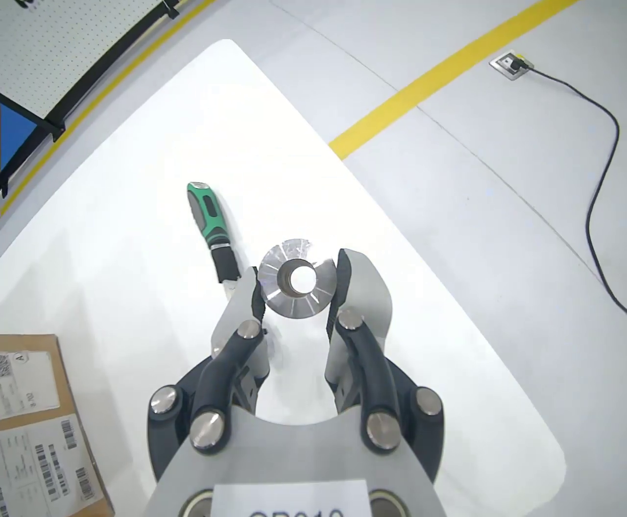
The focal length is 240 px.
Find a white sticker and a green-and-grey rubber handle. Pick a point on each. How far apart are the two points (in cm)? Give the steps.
White sticker: pixel (55, 471), depth: about 20.3 cm
Green-and-grey rubber handle: pixel (203, 201), depth: about 23.7 cm
Offset across the image: about 29.1 cm
Depth offset = 23.7 - 20.3 = 3.4 cm
Distance = sqrt(offset across the image^2 + depth offset^2) = sqrt(29.1^2 + 3.4^2) = 29.3 cm
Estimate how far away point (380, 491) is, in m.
0.053
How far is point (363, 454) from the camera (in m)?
0.056
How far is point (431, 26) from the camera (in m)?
0.930
